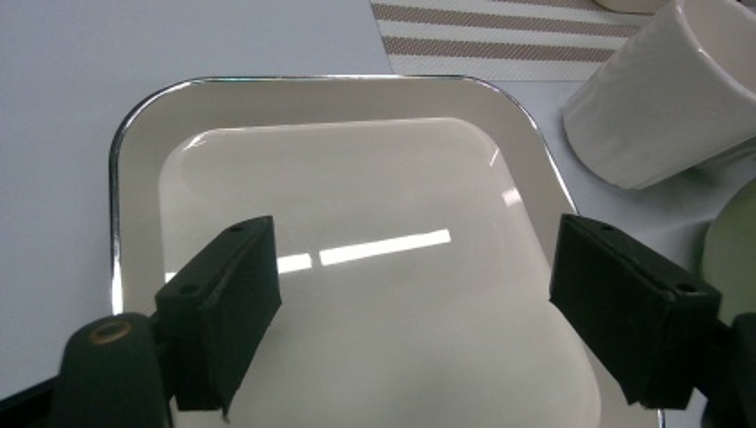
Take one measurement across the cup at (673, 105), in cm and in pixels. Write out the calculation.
True size ≈ 6.1 cm
Opposite edges: (640, 31), (700, 162)
Size in the image = √((700 − 640)² + (162 − 31)²) = 144 px
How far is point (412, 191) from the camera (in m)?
0.154
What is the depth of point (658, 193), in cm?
20.2
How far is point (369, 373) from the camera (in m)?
0.124
